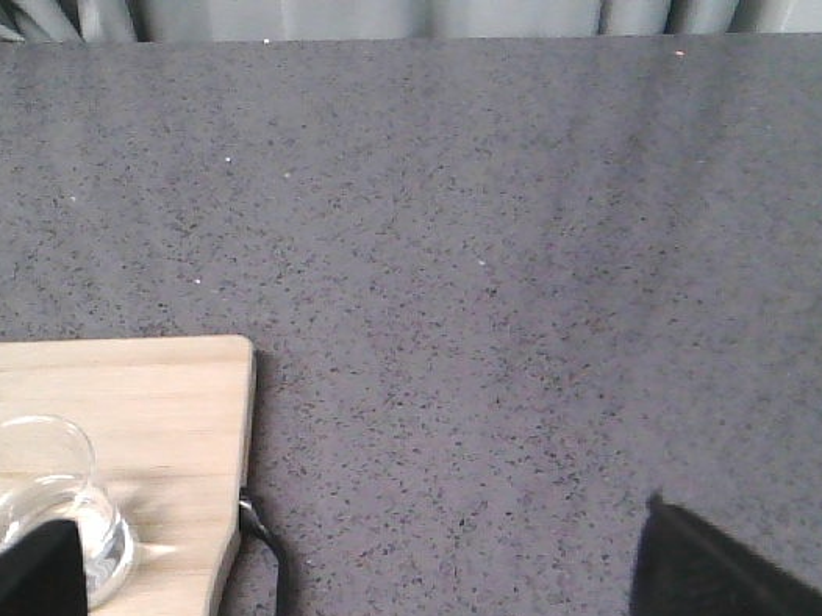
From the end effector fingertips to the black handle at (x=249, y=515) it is 197 mm.
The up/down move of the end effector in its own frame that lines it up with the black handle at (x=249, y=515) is 95 mm down.
